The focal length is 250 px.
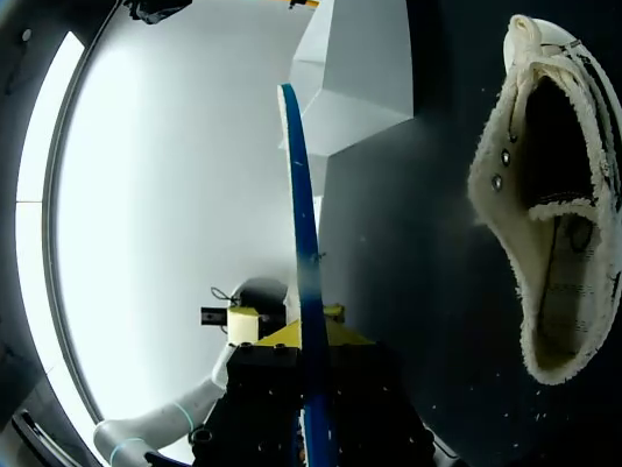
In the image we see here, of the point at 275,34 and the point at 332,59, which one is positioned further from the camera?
the point at 275,34

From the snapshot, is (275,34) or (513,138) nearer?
(513,138)

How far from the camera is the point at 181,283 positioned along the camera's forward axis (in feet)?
2.658

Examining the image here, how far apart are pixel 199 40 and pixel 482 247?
1.049m

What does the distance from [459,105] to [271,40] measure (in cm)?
79.2

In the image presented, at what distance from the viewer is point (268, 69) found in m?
0.711

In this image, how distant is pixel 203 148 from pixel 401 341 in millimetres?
784

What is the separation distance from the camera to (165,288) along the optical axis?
31.67 inches

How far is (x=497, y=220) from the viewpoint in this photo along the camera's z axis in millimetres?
108

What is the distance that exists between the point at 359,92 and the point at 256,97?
57.8 cm

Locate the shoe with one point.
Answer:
(559, 190)

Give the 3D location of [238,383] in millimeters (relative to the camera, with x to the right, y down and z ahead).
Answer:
(-25, 51, 70)

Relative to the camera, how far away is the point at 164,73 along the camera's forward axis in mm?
651

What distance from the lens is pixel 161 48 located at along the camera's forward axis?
621 millimetres

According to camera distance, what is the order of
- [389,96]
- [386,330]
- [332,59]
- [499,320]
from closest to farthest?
1. [499,320]
2. [332,59]
3. [389,96]
4. [386,330]

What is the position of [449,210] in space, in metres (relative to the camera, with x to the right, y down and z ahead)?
(0.154, -0.026, 0.244)

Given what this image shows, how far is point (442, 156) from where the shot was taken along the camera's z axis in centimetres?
25.5

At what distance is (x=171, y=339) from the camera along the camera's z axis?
84.6 cm
